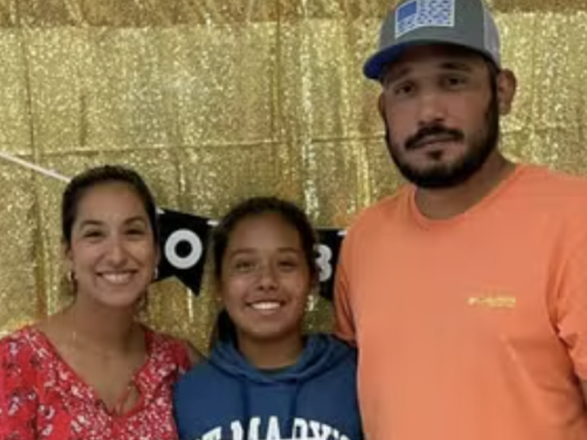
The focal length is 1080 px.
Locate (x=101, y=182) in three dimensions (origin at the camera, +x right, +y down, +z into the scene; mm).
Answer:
(-292, -57, 1653)

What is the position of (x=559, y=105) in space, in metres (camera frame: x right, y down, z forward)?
(0.49, -0.21, 1.98)

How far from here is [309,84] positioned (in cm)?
199

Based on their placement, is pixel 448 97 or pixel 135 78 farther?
pixel 135 78

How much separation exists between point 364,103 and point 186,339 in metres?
0.55

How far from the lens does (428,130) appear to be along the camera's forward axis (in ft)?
4.56

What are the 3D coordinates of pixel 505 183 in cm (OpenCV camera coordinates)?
(27, -5, 140)

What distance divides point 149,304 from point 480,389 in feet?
2.79

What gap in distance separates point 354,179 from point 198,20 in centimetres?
41

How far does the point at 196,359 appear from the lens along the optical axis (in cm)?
175

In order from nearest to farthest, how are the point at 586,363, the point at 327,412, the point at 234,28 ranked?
the point at 586,363 < the point at 327,412 < the point at 234,28

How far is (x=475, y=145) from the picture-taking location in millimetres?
1391

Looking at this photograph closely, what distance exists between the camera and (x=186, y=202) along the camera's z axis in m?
2.01

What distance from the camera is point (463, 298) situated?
4.47ft

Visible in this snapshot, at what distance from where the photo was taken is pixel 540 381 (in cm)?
134

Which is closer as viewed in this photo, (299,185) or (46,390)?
(46,390)

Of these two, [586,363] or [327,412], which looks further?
[327,412]

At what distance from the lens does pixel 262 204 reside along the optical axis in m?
1.79

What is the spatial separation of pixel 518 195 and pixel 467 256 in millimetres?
101

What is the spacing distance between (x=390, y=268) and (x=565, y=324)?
261 mm

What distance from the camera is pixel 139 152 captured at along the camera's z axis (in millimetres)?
1992

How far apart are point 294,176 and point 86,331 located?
0.55 m

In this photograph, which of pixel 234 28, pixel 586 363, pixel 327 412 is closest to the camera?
pixel 586 363
